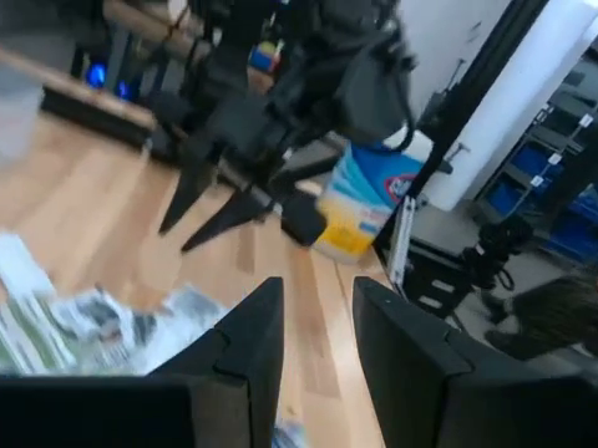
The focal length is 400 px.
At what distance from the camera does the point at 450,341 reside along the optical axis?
2.76 inches

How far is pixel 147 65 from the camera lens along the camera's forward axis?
2583 millimetres

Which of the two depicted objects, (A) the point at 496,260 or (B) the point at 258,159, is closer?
(B) the point at 258,159

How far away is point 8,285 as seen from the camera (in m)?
0.309

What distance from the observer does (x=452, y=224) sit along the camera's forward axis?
14.687 ft

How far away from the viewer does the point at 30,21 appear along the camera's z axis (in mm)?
3691

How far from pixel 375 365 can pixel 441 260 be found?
73.5 centimetres

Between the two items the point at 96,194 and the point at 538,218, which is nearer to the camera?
the point at 96,194

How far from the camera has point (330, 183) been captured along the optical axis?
0.597 metres

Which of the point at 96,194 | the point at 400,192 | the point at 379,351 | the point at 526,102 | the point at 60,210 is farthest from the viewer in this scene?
the point at 526,102

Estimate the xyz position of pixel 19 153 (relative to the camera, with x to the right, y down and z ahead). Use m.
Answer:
(-0.331, -0.083, 0.461)

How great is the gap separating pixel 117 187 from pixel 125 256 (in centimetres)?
14.1

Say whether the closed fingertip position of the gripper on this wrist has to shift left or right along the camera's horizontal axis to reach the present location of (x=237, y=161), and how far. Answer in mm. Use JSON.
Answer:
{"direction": "left", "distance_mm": 56}

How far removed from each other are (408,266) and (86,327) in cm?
58.4

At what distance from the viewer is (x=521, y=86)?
13.441ft

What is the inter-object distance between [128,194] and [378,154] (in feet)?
1.084

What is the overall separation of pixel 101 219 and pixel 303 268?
263mm

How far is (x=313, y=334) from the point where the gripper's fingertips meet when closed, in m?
0.349

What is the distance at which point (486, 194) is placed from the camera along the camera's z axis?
4.759 meters

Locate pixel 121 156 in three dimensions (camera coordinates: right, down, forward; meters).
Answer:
(-0.261, -0.100, 0.583)

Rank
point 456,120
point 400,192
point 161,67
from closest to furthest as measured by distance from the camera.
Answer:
point 400,192
point 456,120
point 161,67

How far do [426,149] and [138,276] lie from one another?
0.403 metres

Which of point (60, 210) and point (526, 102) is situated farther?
point (526, 102)

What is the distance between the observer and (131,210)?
0.479 metres

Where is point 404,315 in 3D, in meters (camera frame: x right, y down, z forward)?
(0.021, 0.018, 0.082)

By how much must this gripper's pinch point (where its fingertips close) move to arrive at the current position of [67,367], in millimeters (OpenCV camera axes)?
(-164, 78, 156)

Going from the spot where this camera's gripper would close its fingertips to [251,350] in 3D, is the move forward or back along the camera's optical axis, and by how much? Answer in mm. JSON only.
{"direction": "back", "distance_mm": 44}
